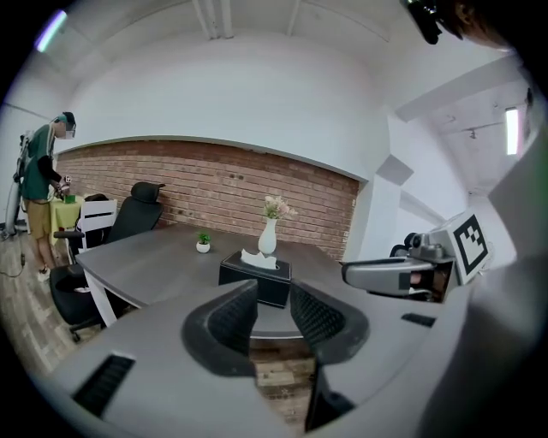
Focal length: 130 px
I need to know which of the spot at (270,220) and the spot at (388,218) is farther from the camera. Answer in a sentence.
The spot at (388,218) lies farther out.
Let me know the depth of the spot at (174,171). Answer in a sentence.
I'd estimate 893 mm.
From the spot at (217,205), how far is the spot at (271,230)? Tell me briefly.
Close to 528 mm.
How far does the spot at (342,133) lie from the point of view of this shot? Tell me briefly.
Looks like 890 mm.
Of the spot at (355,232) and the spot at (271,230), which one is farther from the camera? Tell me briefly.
Farther: the spot at (355,232)
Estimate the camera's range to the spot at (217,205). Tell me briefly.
Maybe 975 mm.
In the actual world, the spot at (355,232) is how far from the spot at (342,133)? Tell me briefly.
roughly 886 mm
